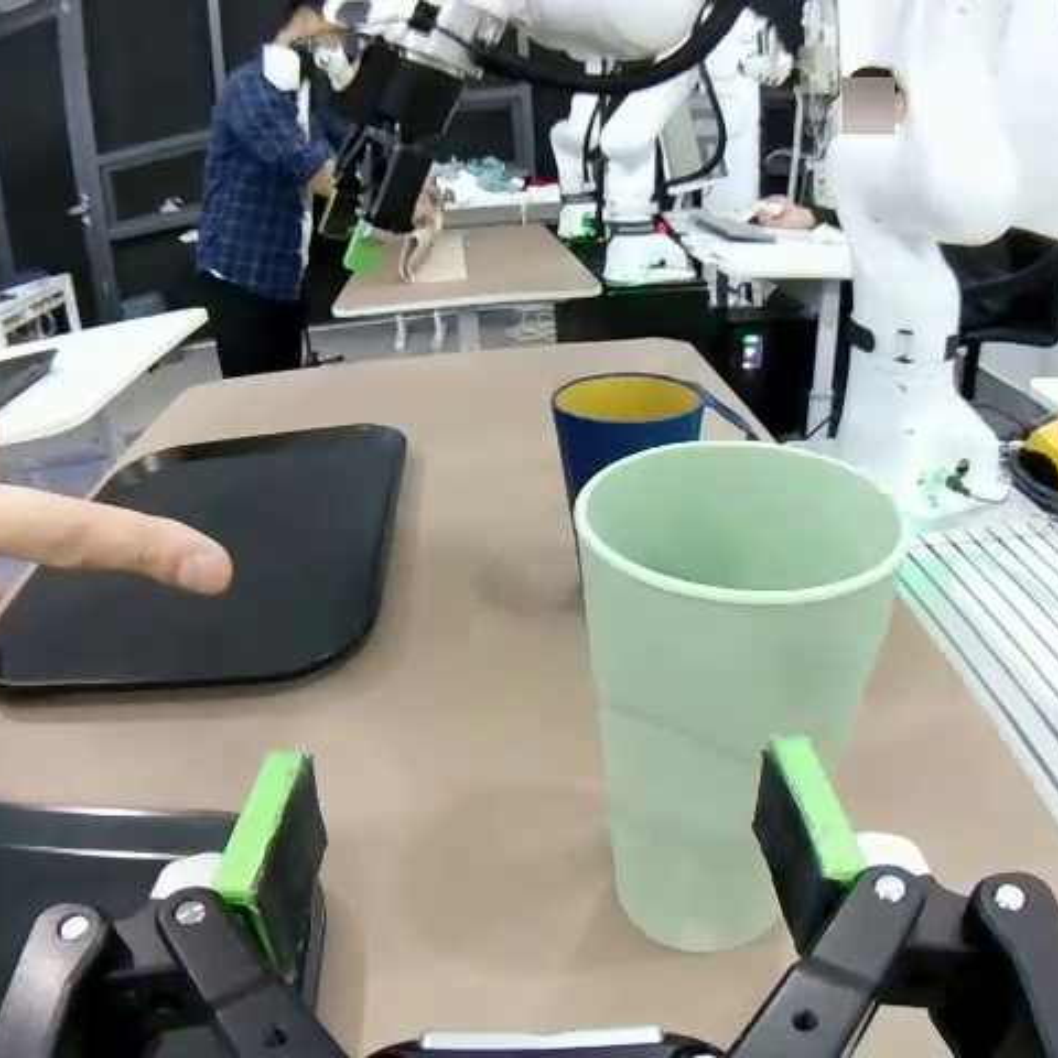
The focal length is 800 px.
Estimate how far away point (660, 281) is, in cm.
177.7
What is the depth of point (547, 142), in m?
4.385
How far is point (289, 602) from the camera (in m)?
0.462
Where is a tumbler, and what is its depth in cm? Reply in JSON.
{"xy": [737, 679], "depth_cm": 18.2}
